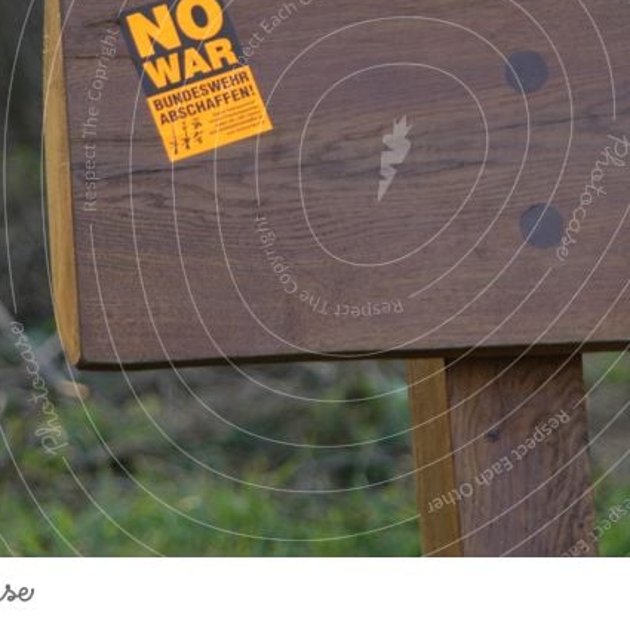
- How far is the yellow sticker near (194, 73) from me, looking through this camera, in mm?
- The camera is 1524 millimeters from the yellow sticker near (194, 73).
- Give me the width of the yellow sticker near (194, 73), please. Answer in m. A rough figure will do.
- Maybe 0.07 meters.
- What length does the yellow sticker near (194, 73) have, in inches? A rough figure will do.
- 4 inches or so.
